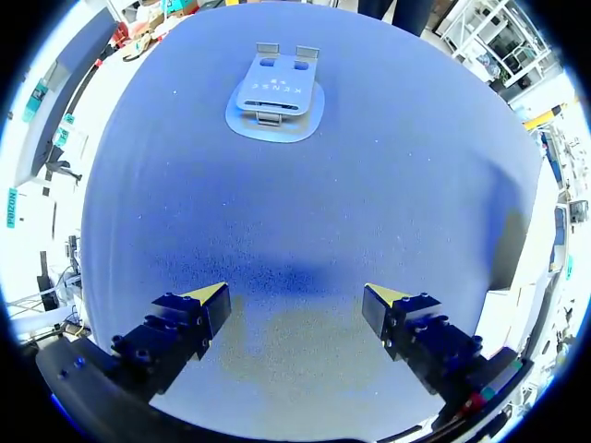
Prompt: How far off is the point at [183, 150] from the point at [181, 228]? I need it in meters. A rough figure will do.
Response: 0.07 meters

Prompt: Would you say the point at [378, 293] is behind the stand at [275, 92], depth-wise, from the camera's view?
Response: No

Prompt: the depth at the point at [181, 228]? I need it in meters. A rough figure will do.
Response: 0.13 meters

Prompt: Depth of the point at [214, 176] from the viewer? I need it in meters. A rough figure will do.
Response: 0.14 meters

